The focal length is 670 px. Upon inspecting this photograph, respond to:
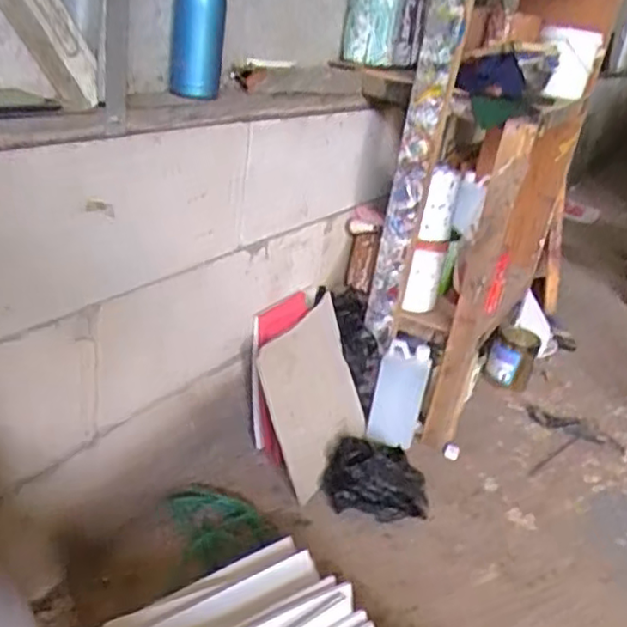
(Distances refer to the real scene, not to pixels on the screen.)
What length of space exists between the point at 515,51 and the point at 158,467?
95.1 centimetres

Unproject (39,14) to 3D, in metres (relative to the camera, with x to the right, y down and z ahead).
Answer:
(-0.267, -0.292, 0.649)

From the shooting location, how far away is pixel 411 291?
1.254 metres

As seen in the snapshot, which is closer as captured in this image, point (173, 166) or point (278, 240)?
point (173, 166)

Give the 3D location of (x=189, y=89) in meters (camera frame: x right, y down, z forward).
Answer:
(-0.162, -0.291, 0.867)

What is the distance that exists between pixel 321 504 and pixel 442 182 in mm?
600

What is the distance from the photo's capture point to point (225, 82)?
0.918 meters

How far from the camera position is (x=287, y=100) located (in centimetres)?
98.4

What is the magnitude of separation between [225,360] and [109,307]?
11.78 inches

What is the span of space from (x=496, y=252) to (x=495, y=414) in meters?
0.446

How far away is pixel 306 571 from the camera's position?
0.847 meters

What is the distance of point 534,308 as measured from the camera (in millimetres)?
1751

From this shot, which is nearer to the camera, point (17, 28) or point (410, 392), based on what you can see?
point (17, 28)

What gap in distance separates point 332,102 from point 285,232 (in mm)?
228

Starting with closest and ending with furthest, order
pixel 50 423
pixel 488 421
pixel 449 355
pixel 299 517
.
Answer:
pixel 50 423 → pixel 299 517 → pixel 449 355 → pixel 488 421

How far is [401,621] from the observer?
960 mm

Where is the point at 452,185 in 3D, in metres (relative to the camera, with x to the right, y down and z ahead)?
(0.250, -0.231, 1.199)

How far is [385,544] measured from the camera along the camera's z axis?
3.568 ft

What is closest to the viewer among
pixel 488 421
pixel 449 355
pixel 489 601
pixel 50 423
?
pixel 50 423

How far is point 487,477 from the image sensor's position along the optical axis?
1.259m

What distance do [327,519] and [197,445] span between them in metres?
0.252

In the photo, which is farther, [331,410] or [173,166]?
[331,410]

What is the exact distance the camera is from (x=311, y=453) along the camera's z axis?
1180 millimetres
